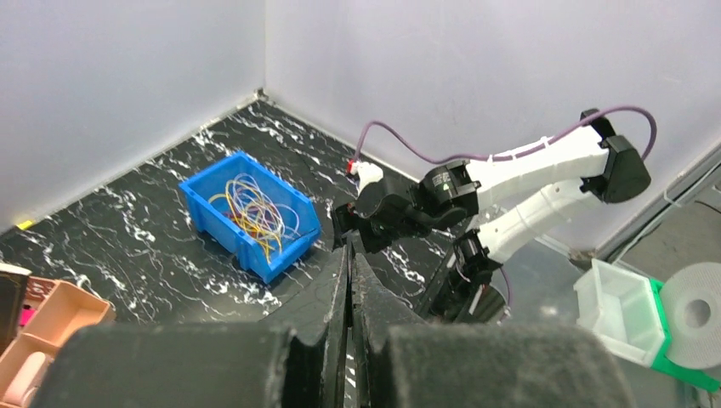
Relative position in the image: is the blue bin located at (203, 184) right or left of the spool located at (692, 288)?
left

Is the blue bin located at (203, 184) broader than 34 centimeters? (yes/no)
no

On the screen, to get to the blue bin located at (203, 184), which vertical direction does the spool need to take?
up

